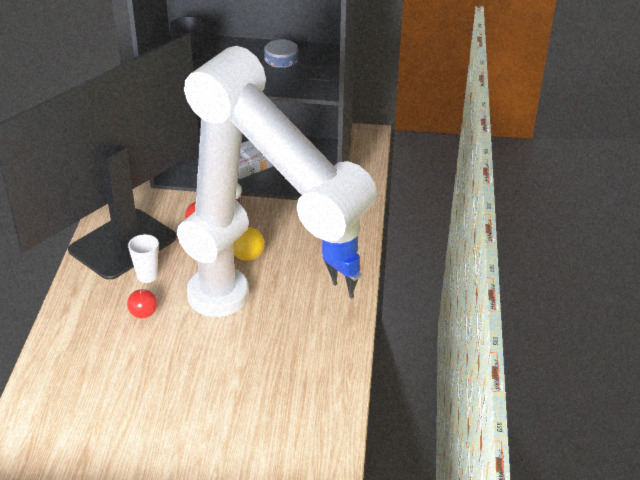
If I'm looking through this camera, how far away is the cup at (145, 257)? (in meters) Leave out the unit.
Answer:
2.25
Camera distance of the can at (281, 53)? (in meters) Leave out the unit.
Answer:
2.44
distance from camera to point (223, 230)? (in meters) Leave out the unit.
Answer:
2.10
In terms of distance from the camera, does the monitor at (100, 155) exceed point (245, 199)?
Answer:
Nope
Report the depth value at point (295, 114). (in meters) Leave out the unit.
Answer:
2.70
